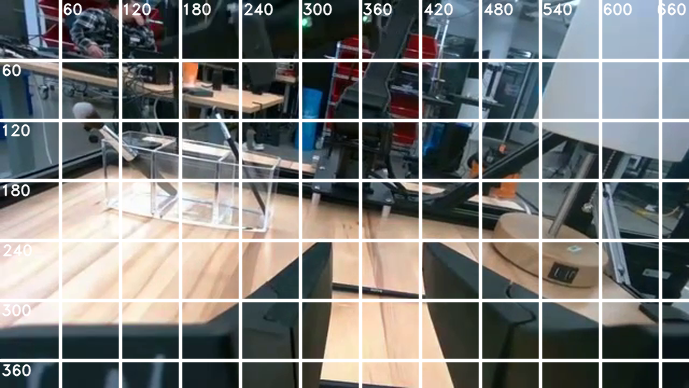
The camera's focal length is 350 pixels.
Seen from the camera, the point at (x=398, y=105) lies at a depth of 3.713m.
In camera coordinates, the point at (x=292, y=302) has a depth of 0.067m.
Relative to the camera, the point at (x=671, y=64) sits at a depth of 0.320m.
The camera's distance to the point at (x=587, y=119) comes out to 0.370m.
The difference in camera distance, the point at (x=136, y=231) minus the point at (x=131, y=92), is -1.239m.
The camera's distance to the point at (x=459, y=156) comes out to 3.725m.
